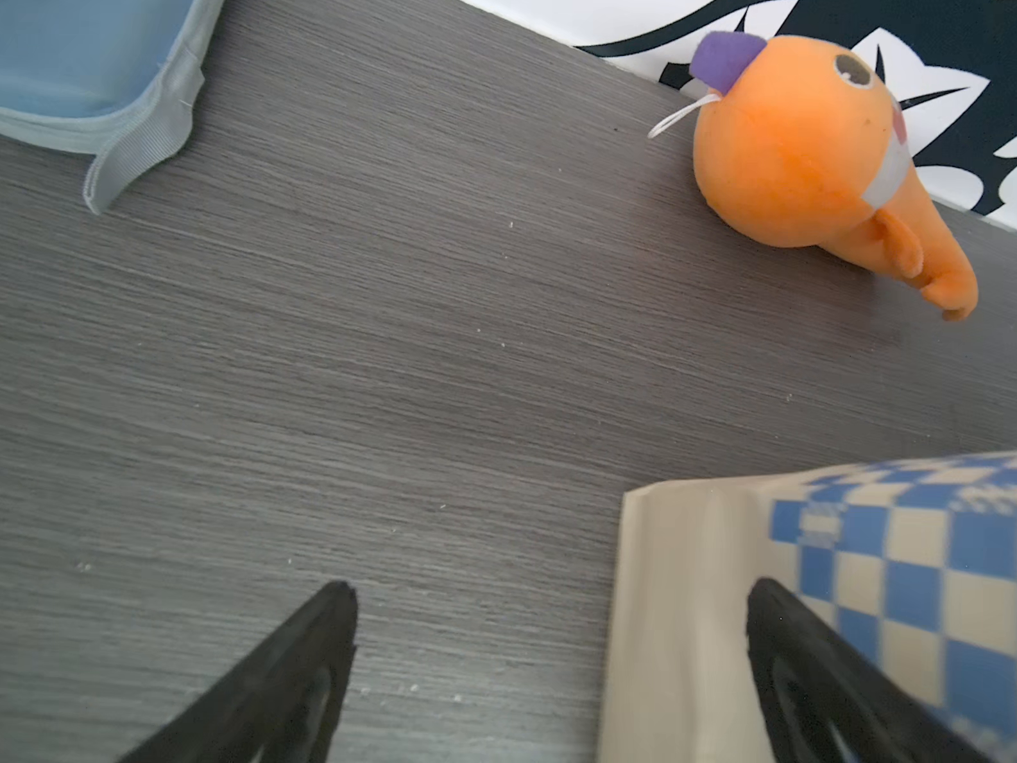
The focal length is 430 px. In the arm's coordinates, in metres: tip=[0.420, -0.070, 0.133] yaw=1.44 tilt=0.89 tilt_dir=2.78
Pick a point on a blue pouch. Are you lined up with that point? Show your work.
Blue pouch: at (47, 52)
Going straight down, the gripper lands at: (477, 579)
Offset right in the picture ≈ -0.201 m
Offset up in the picture ≈ 0.195 m
Picture right, in the arm's axes = (cos(yaw), sin(yaw)) = (cos(1.44), sin(1.44)) = (0.130, 0.991)
Picture up, in the arm's axes = (-sin(yaw), cos(yaw)) = (-0.991, 0.130)
Move = offset right * picture right + offset up * picture up = -0.201 * (0.130, 0.991) + 0.195 * (-0.991, 0.130) = (-0.219, -0.174) m
New position = tip + move = (0.420, -0.070) + (-0.219, -0.174) = (0.201, -0.244) m
Length of the move = sqrt((-0.219)^2 + (-0.174)^2) = 0.280 m
Lined up (within 0.02 m)? 0.280 >= 0.02, so no
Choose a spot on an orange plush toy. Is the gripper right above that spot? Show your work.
Orange plush toy: at (794, 154)
Going straight down, the gripper lands at: (477, 579)
Offset right in the picture ≈ 0.142 m
Offset up in the picture ≈ 0.190 m
Picture right, in the arm's axes = (cos(yaw), sin(yaw)) = (cos(1.44), sin(1.44)) = (0.130, 0.991)
Picture up, in the arm's axes = (-sin(yaw), cos(yaw)) = (-0.991, 0.130)
Move = offset right * picture right + offset up * picture up = 0.142 * (0.130, 0.991) + 0.190 * (-0.991, 0.130) = (-0.170, 0.165) m
New position = tip + move = (0.420, -0.070) + (-0.170, 0.165) = (0.250, 0.095) m
Length of the move = sqrt((-0.170)^2 + 0.165^2) = 0.237 m
Lined up (within 0.02 m)? 0.237 >= 0.02, so no
